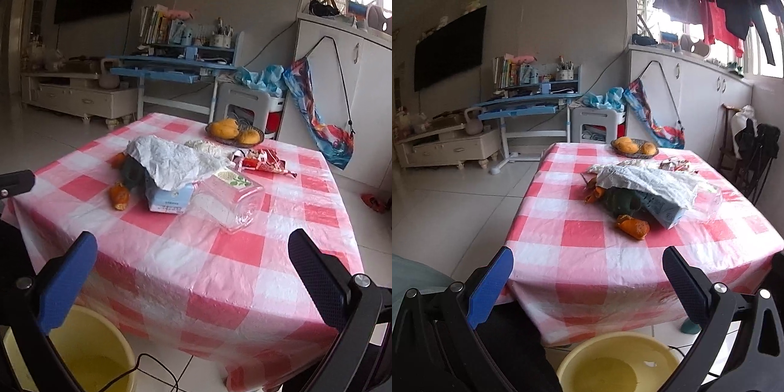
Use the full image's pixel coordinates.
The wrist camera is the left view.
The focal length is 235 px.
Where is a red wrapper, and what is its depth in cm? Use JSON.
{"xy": [262, 162], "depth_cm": 39.9}
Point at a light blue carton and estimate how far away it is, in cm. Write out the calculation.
Position in the image: (171, 200)
Edges: (144, 190), (189, 202)
Size in the image = sqrt((189 - 144)^2 + (202 - 190)^2) = 47 px
True size ≈ 5.5 cm
Depth = focal length * true size / size in the image = 235 * 5.5 / 47 = 27.5 cm
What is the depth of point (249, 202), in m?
0.263
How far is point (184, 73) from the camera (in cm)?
118.0
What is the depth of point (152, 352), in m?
0.428
